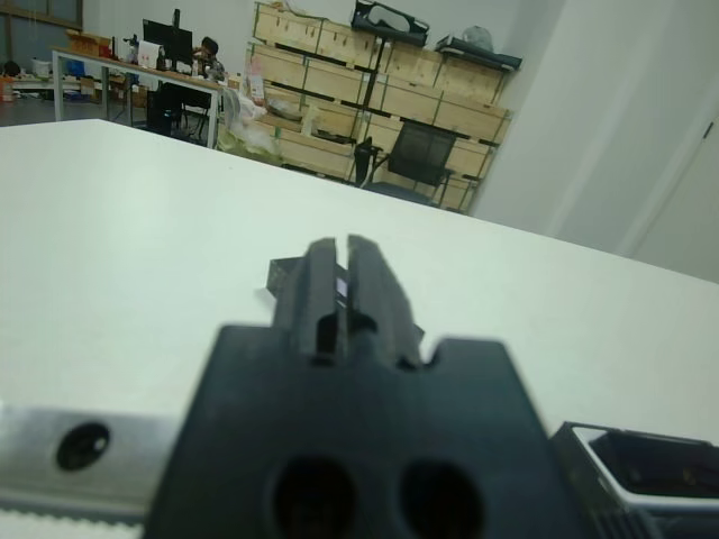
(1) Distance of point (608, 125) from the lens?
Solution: Maybe 231.9 cm.
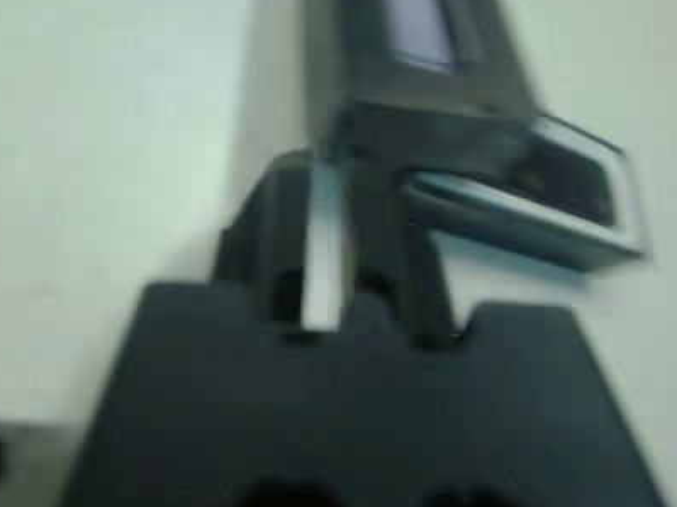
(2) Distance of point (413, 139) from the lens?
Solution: Maybe 12.4 cm.
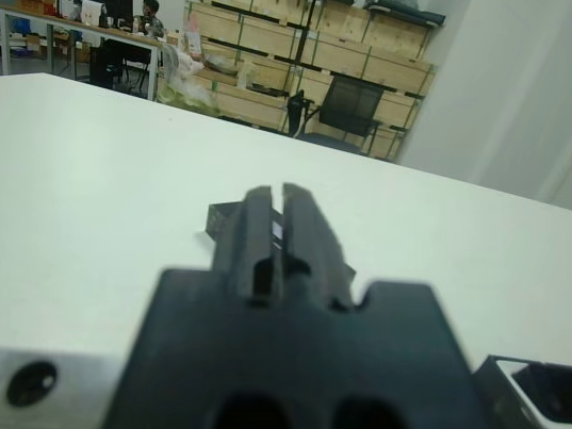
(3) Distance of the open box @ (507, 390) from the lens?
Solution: Maybe 16.4 cm.
